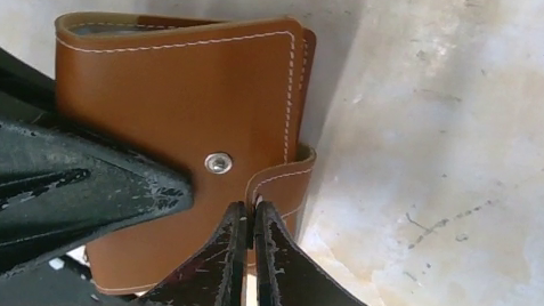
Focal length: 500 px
Question: With 1 centimetre more along my pointing direction, would I still be short of the brown card holder near [187, 86]? Write 1 for yes and 0 for no.
Answer: 1

Question: Is the brown card holder near [187, 86] on the gripper's line, within 2 centimetres? Write 1 for yes and 0 for no.
Answer: 0

